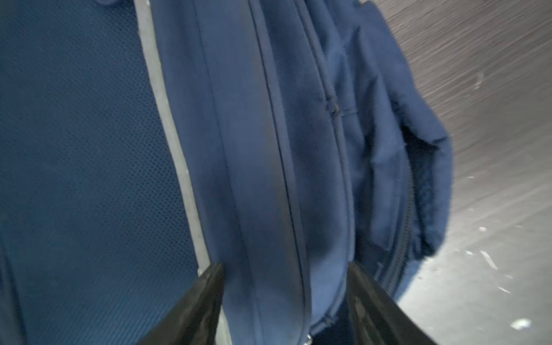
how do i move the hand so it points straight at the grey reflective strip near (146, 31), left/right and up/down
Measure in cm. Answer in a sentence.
For a straight-on approach to the grey reflective strip near (146, 31), shift the end effector 6 cm to the left and 10 cm up.

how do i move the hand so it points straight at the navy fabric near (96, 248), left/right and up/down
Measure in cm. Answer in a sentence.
For a straight-on approach to the navy fabric near (96, 248), shift the end effector 10 cm to the left and 1 cm up.

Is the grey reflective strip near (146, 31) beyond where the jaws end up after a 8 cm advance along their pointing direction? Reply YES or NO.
NO

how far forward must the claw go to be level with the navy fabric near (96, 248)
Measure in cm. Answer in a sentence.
Counting only the direction the gripper points, the navy fabric near (96, 248) is ahead of the jaw tips by 1 cm.

